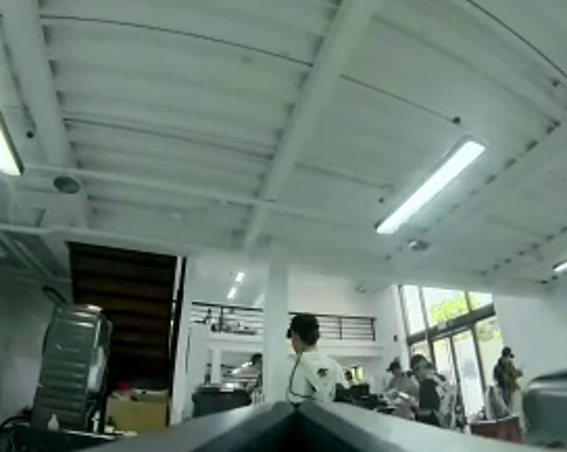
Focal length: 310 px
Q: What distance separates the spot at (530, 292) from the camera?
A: 4.38 m
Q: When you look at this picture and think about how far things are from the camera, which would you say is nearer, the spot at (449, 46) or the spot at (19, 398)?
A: the spot at (449, 46)
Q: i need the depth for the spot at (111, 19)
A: 1.37 m
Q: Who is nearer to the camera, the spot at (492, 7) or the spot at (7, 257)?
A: the spot at (492, 7)
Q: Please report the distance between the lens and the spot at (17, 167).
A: 1.75 m
